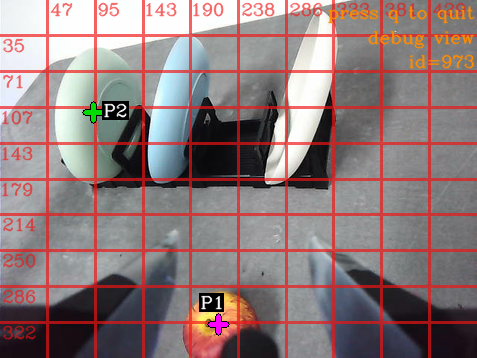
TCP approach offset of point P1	127 mm
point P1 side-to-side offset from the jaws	left: 24 mm
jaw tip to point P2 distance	372 mm
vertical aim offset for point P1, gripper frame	down: 167 mm
